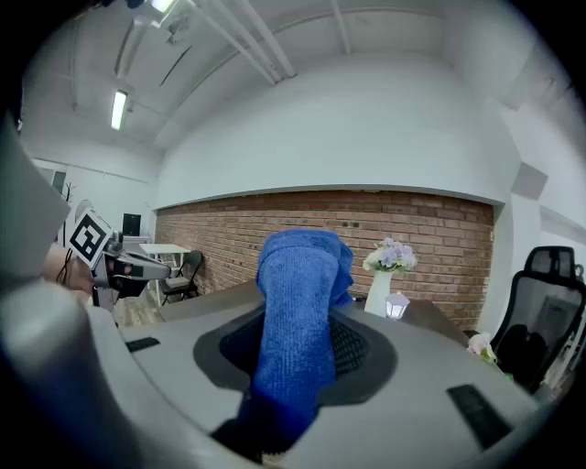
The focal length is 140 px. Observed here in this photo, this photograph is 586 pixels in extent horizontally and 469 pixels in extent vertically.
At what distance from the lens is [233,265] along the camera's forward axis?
129.0 cm

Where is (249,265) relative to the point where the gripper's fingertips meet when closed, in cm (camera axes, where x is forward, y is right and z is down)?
(109.0, -40.8, 21.8)

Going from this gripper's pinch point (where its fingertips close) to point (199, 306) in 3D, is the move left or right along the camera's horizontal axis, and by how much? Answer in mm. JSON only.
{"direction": "left", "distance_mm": 410}

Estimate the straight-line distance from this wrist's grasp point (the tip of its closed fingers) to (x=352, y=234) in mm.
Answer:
842

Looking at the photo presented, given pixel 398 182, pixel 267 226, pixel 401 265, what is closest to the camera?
pixel 401 265

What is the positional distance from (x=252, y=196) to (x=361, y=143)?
3.215ft

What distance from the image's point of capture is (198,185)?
1.45 m

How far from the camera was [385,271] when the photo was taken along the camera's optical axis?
1.484 ft

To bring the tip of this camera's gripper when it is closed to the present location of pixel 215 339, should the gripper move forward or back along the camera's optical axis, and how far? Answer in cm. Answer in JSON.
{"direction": "back", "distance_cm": 5.8}

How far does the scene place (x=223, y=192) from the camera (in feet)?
3.97

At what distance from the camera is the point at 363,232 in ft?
2.72

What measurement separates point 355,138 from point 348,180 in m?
0.30

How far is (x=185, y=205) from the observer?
1857 millimetres

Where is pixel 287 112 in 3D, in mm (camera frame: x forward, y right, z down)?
(952, -65, -1049)

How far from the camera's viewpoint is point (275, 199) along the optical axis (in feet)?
3.67

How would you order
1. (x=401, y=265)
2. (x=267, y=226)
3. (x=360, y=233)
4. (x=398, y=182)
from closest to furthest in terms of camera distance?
1. (x=401, y=265)
2. (x=398, y=182)
3. (x=360, y=233)
4. (x=267, y=226)

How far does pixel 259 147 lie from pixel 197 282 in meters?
1.81

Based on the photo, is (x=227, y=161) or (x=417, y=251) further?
(x=227, y=161)

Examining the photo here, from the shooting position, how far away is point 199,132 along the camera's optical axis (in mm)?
1616

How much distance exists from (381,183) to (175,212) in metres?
3.02

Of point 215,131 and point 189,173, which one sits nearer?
point 215,131

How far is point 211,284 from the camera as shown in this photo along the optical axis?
1.45m

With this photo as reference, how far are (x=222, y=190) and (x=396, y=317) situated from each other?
1515 millimetres

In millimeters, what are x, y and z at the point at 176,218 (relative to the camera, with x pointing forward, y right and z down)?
(2015, -2131, -297)

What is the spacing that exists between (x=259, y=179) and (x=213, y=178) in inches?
27.06

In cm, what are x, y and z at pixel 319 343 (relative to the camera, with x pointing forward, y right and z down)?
(6.6, 1.3, 6.2)

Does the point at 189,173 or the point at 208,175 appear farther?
the point at 189,173
